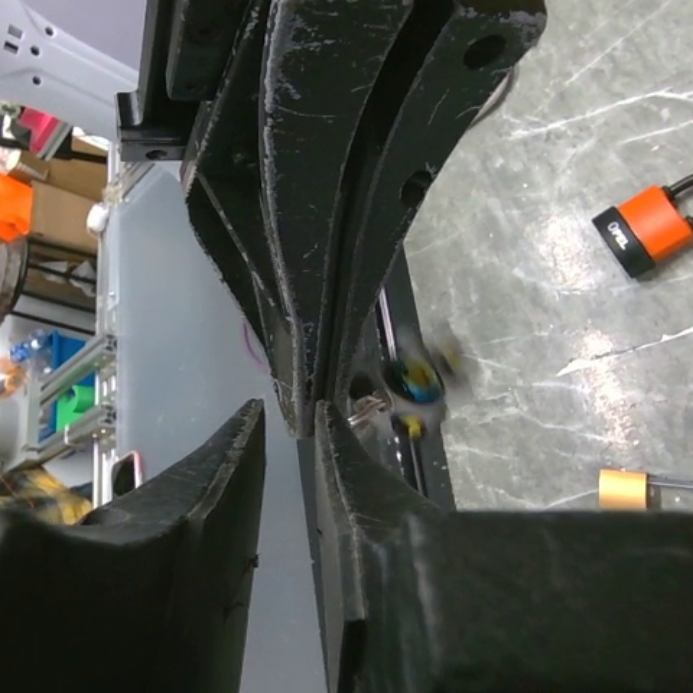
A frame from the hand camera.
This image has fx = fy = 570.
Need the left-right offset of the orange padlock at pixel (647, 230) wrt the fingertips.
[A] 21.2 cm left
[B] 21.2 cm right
[B]
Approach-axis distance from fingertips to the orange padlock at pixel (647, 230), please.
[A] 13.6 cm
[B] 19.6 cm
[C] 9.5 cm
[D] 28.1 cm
[B]
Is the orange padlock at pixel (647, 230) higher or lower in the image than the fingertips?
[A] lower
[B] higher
[B]
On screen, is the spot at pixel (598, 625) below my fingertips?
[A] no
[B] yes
[B]
